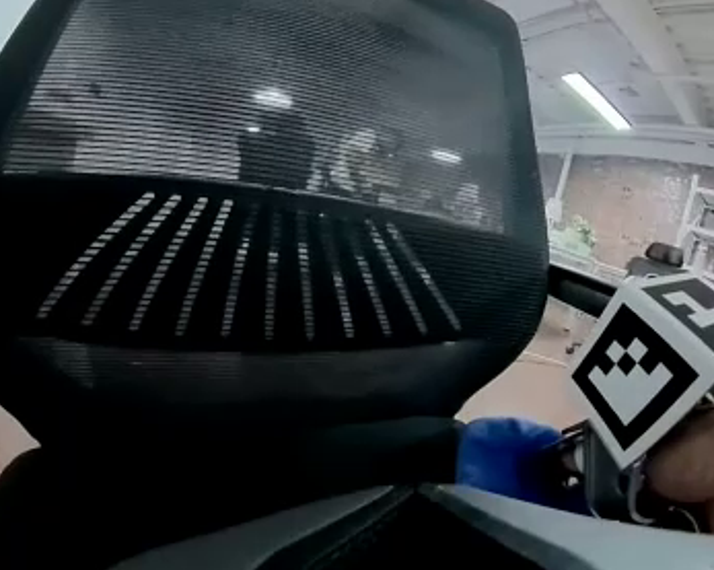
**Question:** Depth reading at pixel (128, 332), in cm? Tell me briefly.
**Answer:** Close to 19.5 cm.

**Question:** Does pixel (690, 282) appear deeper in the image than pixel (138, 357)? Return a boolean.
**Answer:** false

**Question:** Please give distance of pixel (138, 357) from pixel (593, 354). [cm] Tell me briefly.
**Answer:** About 29.2 cm apart.

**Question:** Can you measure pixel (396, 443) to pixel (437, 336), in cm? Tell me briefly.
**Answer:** Around 12.1 cm, point to point.

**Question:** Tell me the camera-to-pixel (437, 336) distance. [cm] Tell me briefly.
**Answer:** It's 26.6 cm away.

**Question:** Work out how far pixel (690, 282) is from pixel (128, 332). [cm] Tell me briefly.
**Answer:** About 34.6 cm, straight-line.

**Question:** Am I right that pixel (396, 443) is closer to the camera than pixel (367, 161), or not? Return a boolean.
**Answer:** false

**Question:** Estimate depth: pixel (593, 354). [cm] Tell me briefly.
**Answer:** Its depth is about 12.8 cm.

